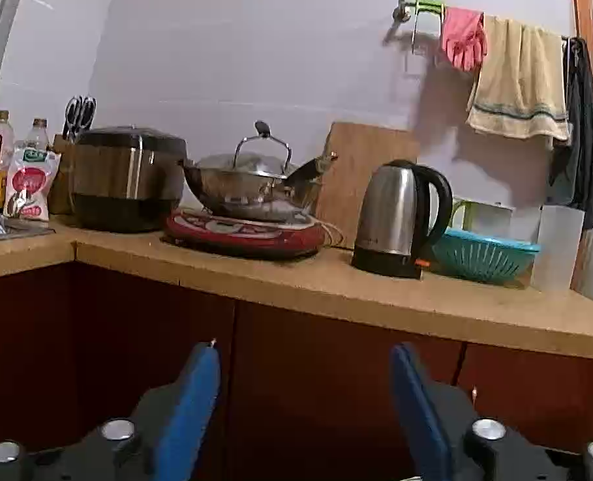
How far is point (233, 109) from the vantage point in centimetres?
119.8

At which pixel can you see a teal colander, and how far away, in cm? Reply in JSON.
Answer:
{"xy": [484, 255], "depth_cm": 80.6}

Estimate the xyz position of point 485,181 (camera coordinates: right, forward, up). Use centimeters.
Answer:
(53.8, 104.9, 17.2)

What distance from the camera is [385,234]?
2.541 feet

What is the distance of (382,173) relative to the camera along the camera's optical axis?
0.791 meters

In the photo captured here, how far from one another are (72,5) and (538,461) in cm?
161.9

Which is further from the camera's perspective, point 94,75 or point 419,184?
point 94,75

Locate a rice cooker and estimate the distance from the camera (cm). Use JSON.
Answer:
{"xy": [126, 176], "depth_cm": 81.5}

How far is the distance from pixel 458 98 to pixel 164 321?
0.969 metres

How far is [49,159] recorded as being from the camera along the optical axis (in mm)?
882

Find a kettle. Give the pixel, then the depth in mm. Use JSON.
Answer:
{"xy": [397, 217], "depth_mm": 768}

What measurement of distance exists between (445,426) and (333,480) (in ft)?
2.183

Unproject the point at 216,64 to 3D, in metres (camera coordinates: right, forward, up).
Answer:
(-0.261, 1.200, 0.571)

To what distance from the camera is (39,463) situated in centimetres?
6.3

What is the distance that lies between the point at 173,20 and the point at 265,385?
1.242 meters

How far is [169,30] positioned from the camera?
123.0 centimetres

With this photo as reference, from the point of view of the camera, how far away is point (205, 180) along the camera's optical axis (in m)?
0.823

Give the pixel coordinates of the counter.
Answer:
[469, 303]

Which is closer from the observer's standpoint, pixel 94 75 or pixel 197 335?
pixel 197 335

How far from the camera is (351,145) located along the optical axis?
110.1 centimetres

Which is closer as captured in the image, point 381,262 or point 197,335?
point 197,335

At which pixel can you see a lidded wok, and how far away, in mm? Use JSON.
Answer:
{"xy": [253, 181], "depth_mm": 784}

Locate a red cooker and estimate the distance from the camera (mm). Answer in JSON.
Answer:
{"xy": [244, 231], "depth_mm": 755}
